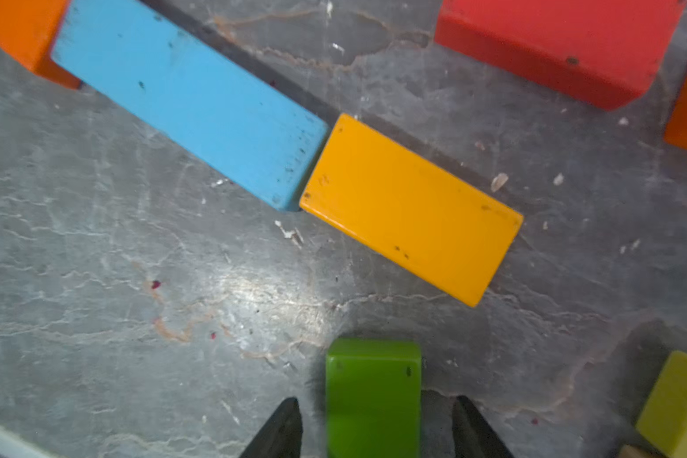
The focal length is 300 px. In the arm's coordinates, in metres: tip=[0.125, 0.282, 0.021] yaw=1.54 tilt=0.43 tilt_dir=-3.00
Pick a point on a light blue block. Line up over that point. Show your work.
Light blue block: at (191, 96)
Where the gripper would land: (379, 421)
Gap right in the picture ≈ -0.057 m
Gap up in the picture ≈ 0.094 m
Picture right, in the arm's axes = (cos(yaw), sin(yaw)) = (cos(1.54), sin(1.54)) = (0.031, 1.000)
Picture up, in the arm's axes = (-sin(yaw), cos(yaw)) = (-1.000, 0.031)
Move = gap right · picture right + gap up · picture up = -0.057 · (0.031, 1.000) + 0.094 · (-1.000, 0.031) = (-0.096, -0.054) m
Goal = tip + move = (0.125, 0.282) + (-0.096, -0.054) = (0.029, 0.228) m
Distance to move = √((-0.096)² + (-0.054)²) = 0.110 m
Lined up already (within 0.02 m)? 0.110 ≥ 0.02, so no
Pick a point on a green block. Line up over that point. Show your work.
Green block: at (374, 437)
Where the gripper would land: (379, 421)
Gap right in the picture ≈ -0.002 m
Gap up in the picture ≈ -0.003 m
Picture right, in the arm's axes = (cos(yaw), sin(yaw)) = (cos(1.54), sin(1.54)) = (0.031, 1.000)
Picture up, in the arm's axes = (-sin(yaw), cos(yaw)) = (-1.000, 0.031)
Move = gap right · picture right + gap up · picture up = -0.002 · (0.031, 1.000) + (-0.003) · (-1.000, 0.031) = (0.003, -0.002) m
Goal = tip + move = (0.125, 0.282) + (0.003, -0.002) = (0.128, 0.280) m
Distance to move = √(0.003² + (-0.002)²) = 0.004 m
Lined up already (within 0.02 m)? 0.004 < 0.02, so yes
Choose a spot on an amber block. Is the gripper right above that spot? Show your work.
Amber block: at (410, 208)
Where the gripper would land: (379, 421)
Gap right in the picture ≈ 0.009 m
Gap up in the picture ≈ 0.062 m
Picture right, in the arm's axes = (cos(yaw), sin(yaw)) = (cos(1.54), sin(1.54)) = (0.031, 1.000)
Picture up, in the arm's axes = (-sin(yaw), cos(yaw)) = (-1.000, 0.031)
Move = gap right · picture right + gap up · picture up = 0.009 · (0.031, 1.000) + 0.062 · (-1.000, 0.031) = (-0.062, 0.011) m
Goal = tip + move = (0.125, 0.282) + (-0.062, 0.011) = (0.063, 0.293) m
Distance to move = √((-0.062)² + 0.011²) = 0.063 m
Lined up (within 0.02 m)? 0.063 ≥ 0.02, so no
